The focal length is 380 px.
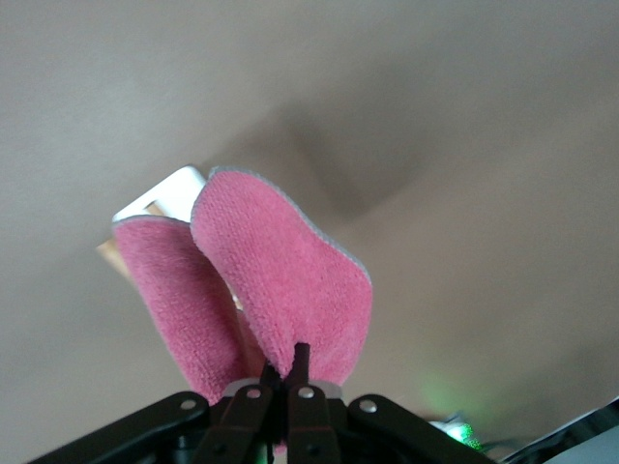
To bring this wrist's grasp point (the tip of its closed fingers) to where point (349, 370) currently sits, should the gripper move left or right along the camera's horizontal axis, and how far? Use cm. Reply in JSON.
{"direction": "right", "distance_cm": 2.9}

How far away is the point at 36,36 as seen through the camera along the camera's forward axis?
0.34 meters

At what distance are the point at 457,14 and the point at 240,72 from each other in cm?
24.0

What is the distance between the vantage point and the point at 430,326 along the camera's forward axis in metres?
0.57

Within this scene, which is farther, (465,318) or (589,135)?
(465,318)

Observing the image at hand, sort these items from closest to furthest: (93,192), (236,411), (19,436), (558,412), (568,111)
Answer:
1. (236,411)
2. (93,192)
3. (568,111)
4. (19,436)
5. (558,412)

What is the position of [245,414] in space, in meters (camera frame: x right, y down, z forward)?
(-0.019, 0.051, 0.107)

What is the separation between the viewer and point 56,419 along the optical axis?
51.0 cm

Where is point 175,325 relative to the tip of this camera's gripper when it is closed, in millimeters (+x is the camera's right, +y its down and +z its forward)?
(-53, -21, 8)

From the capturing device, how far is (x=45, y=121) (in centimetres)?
36.7

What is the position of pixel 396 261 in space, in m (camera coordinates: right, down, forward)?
(0.113, 0.034, 0.509)

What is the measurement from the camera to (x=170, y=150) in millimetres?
400

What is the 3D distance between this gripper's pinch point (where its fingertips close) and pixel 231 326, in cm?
3.6

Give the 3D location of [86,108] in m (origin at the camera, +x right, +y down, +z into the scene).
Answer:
(-0.225, -0.127, 0.370)

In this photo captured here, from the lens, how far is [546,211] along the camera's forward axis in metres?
0.52

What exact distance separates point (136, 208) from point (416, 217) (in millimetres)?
338

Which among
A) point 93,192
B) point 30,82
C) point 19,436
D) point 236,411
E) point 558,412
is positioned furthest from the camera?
point 558,412

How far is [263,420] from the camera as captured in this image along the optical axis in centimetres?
10.6

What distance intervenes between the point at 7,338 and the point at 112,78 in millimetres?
340

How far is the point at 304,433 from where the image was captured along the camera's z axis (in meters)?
0.09

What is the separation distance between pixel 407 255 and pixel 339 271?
1.104 ft

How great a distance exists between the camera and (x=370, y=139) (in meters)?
0.44

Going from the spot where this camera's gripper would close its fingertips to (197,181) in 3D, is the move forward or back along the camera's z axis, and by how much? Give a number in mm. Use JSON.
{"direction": "forward", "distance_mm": 245}

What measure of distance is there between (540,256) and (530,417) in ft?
1.16

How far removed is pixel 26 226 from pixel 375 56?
42.0 centimetres

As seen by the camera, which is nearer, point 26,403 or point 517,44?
point 517,44
